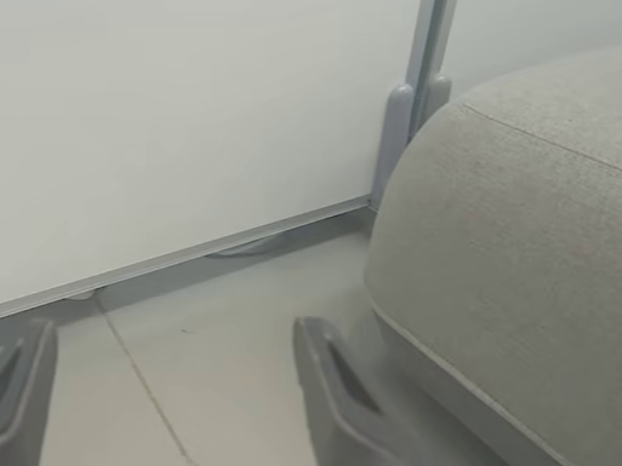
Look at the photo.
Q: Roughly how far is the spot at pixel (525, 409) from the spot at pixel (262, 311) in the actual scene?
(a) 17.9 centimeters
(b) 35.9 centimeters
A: b
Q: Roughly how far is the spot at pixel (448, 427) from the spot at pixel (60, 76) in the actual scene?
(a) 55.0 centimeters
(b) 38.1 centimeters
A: a
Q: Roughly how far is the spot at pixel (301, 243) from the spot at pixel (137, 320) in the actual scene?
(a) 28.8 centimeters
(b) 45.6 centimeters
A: a
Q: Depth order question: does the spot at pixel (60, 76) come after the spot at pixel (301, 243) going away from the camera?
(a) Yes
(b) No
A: b
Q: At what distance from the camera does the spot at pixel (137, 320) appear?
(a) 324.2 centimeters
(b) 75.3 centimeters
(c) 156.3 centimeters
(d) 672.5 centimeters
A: b
